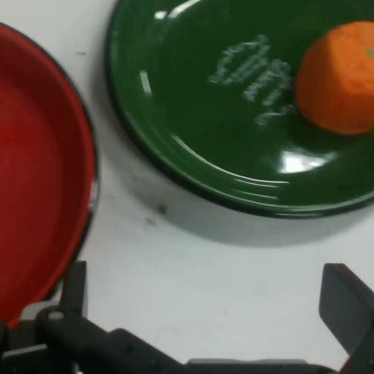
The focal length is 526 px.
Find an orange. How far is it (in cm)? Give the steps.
Pixel: (343, 77)
Opposite edges: (343, 24), (343, 133)
Apparent size = 133 - 24 = 109 px
Real size ≈ 6.7 cm
Depth = focal length × real size / apparent size = 526 × 6.7 / 109 = 32.3 cm
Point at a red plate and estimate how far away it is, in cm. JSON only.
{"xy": [27, 174], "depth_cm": 34.7}
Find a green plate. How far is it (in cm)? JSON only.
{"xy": [200, 130], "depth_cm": 34.9}
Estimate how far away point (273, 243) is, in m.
0.323
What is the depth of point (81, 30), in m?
0.389
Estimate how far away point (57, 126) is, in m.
0.348
